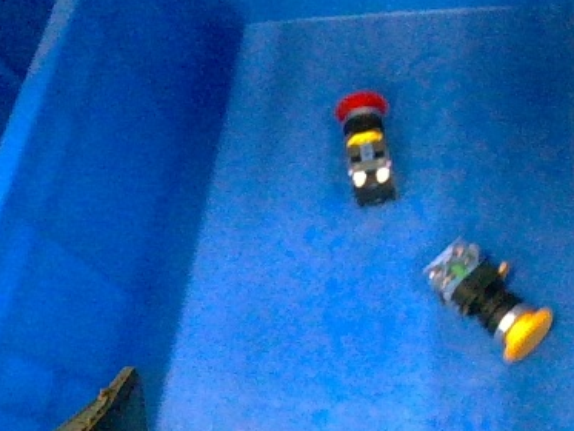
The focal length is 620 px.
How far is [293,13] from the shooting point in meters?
0.557

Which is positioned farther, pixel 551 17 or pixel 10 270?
pixel 551 17

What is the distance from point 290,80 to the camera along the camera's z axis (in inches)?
21.08

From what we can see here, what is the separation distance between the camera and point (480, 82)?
0.479 metres

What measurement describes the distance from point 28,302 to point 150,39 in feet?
0.727

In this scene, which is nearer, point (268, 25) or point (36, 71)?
point (36, 71)

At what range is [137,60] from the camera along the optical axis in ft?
1.497

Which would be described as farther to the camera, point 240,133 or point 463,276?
point 240,133

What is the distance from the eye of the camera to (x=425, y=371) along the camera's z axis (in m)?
0.371

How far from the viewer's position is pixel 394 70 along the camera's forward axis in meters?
0.509

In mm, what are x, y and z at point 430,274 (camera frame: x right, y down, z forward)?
(93, 39, 391)

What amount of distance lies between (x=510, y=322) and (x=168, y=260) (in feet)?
0.836

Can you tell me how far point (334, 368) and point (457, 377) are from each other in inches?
3.10

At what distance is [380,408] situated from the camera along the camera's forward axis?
368 mm

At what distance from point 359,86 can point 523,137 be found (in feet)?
0.465

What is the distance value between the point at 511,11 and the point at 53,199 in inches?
15.06

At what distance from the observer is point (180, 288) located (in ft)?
1.501

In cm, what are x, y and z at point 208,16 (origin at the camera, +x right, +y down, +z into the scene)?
(-6.7, -17.3, 55.7)

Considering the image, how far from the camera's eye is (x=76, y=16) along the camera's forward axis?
0.397 meters

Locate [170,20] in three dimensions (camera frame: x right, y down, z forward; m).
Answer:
(-0.090, -0.150, 0.498)

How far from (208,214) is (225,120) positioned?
0.091m
